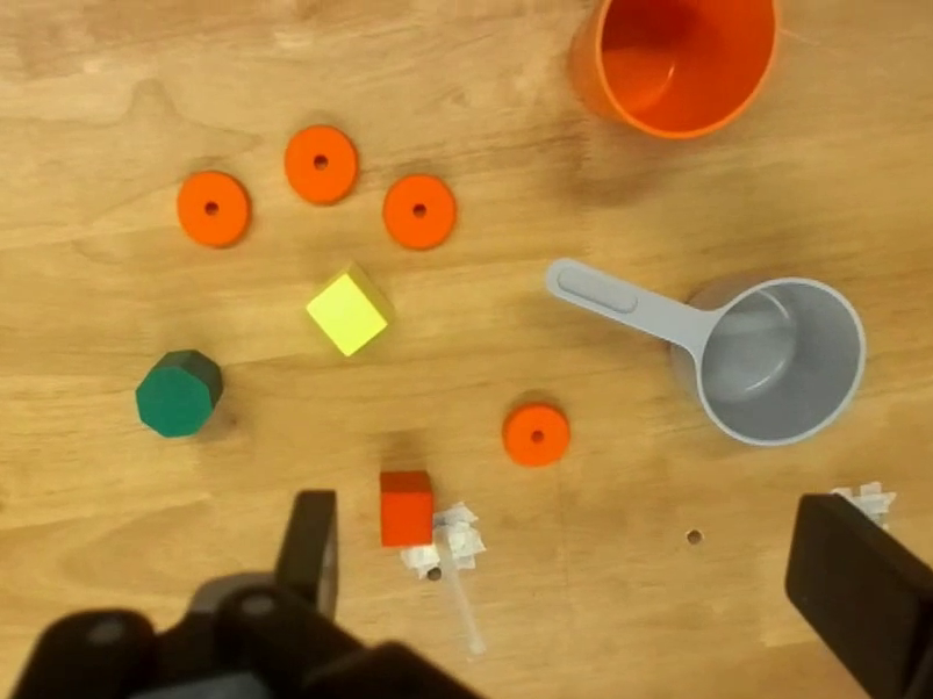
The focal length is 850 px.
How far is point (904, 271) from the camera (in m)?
0.475
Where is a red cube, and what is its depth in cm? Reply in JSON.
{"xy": [407, 513], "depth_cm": 46.2}
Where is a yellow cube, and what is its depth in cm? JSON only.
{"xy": [350, 314], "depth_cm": 43.4}
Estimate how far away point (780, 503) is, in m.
0.514
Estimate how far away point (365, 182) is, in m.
0.443
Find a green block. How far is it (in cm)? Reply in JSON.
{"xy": [178, 396], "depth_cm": 43.2}
